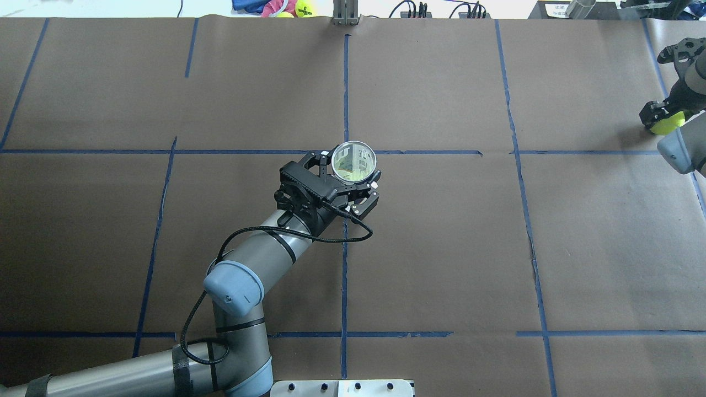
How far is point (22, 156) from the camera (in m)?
0.885
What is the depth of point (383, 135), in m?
0.910
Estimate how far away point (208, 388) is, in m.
0.559
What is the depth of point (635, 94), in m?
0.962
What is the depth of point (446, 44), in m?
1.015
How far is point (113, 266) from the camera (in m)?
0.798
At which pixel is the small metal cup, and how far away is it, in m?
(577, 9), 1.076 m
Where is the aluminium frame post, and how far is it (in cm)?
(345, 12), 99.2 cm
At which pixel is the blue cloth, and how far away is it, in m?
(251, 7), 1.175 m
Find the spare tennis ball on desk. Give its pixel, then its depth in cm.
(304, 9), 112.0 cm
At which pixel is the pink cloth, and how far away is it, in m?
(271, 8), 1.159 m
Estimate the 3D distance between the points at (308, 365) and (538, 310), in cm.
46.9
